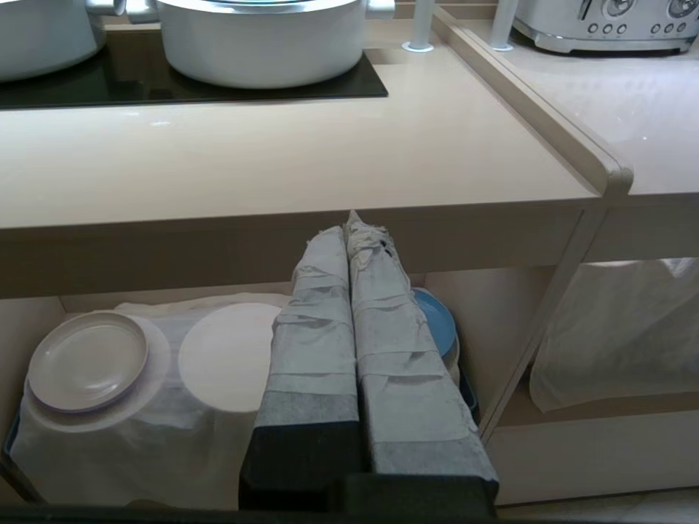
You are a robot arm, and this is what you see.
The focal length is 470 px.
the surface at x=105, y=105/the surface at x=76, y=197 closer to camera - The surface at x=76, y=197
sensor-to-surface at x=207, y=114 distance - 0.60 m
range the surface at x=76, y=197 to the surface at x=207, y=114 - 0.22 m
